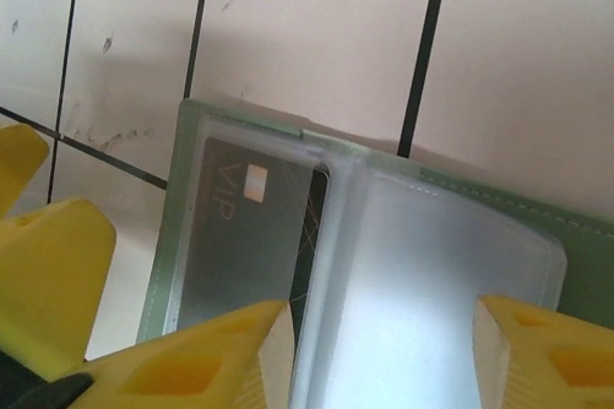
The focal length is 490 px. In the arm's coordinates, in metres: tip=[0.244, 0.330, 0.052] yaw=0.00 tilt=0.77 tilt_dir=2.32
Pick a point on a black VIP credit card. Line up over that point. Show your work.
Black VIP credit card: pixel (257, 202)
Where the gripper would land: (466, 284)
Offset right in the picture ≈ -0.065 m
Offset up in the picture ≈ 0.021 m
Picture right, in the arm's axes = (cos(yaw), sin(yaw)) = (cos(0.00), sin(0.00)) = (1.000, 0.000)
Picture up, in the arm's axes = (-sin(yaw), cos(yaw)) = (0.000, 1.000)
Move = offset right * picture right + offset up * picture up = -0.065 * (1.000, 0.000) + 0.021 * (0.000, 1.000) = (-0.065, 0.021) m
Target = tip + move = (0.244, 0.330) + (-0.065, 0.021) = (0.179, 0.351) m
Distance to move = sqrt((-0.065)^2 + 0.021^2) = 0.068 m
Lined up before the move (within 0.02 m)? 0.068 >= 0.02, so no
